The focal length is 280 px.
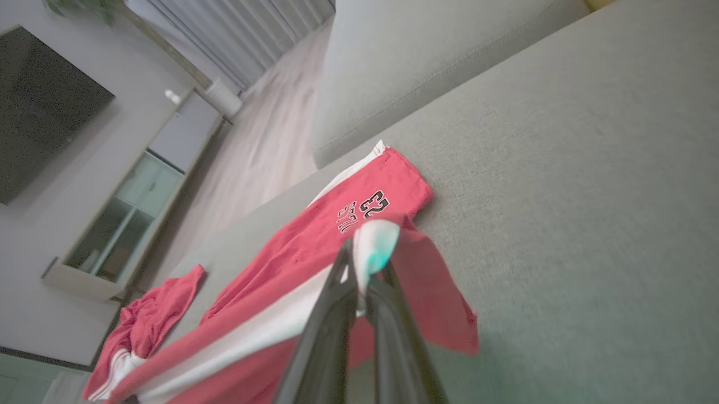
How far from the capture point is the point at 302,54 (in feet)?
9.23

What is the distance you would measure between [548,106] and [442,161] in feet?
0.34

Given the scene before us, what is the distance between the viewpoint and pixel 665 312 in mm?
139

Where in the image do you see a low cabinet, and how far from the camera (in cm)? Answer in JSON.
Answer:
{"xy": [129, 224], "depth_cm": 196.9}

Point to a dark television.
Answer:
(40, 107)

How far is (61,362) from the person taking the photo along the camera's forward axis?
1.55 m

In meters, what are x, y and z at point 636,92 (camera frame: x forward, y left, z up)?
(0.207, -0.217, 0.104)

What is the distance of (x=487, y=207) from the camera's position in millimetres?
228

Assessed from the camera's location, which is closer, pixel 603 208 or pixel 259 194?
pixel 603 208

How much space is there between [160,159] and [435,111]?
2501 mm

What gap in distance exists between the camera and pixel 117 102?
7.687ft

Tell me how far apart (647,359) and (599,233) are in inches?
2.96

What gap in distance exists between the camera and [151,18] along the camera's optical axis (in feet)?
9.43

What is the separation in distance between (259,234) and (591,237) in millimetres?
415

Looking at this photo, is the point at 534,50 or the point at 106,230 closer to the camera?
the point at 534,50

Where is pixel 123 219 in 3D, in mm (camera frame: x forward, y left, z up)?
(1926, 1684, 41)

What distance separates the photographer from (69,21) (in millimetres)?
2167

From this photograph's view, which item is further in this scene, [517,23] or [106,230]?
[106,230]

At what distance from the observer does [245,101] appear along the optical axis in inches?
128.69
